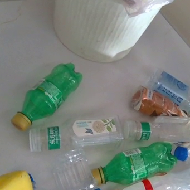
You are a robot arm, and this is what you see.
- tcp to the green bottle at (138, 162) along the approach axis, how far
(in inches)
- 9.3 inches.
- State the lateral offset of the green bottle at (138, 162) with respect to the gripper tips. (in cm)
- Right: 2.2 centimeters.
